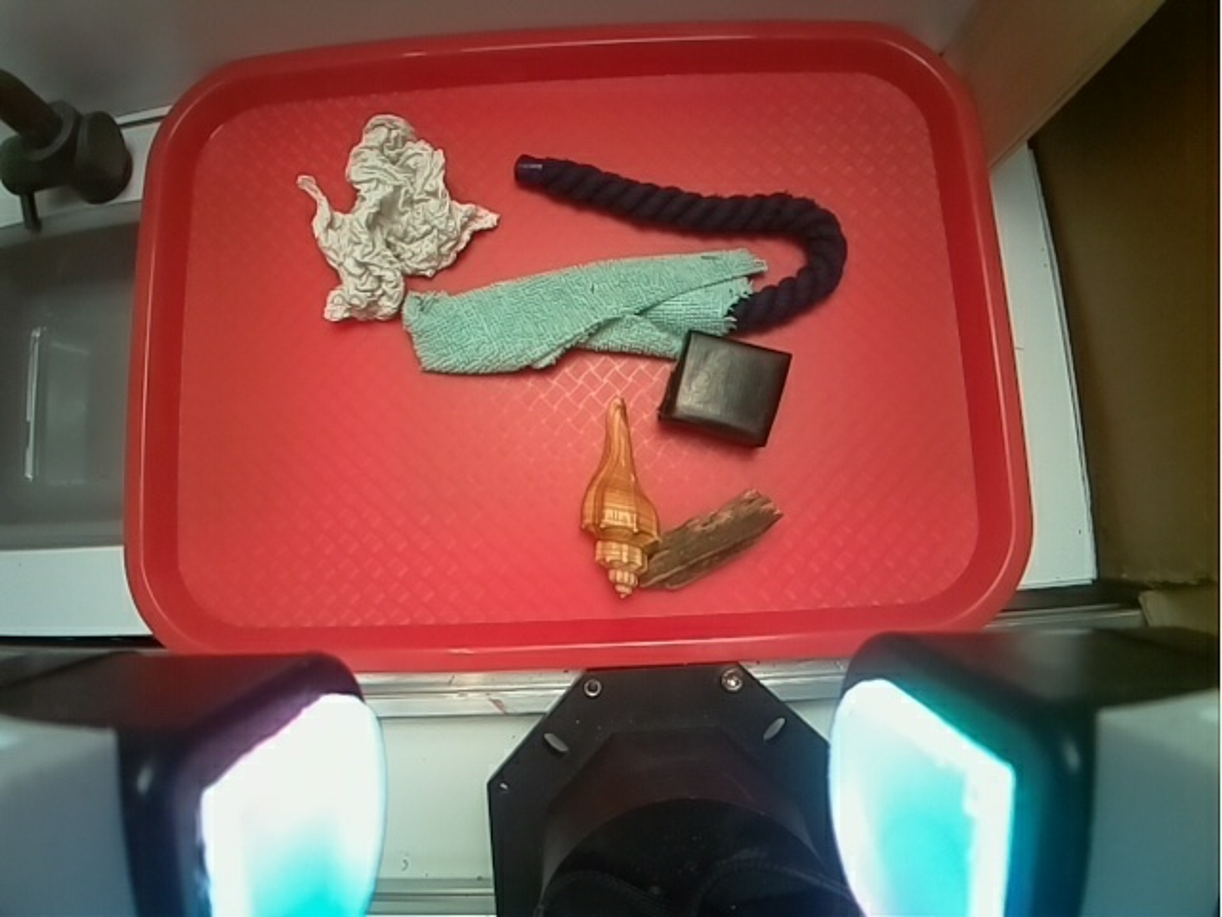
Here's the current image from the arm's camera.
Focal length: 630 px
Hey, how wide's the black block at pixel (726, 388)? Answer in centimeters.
4.7 centimeters

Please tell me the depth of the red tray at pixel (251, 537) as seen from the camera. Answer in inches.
11.4 inches

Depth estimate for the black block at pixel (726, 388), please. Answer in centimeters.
26.7 centimeters

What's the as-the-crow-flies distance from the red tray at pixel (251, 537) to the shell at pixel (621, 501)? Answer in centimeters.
17.4 centimeters

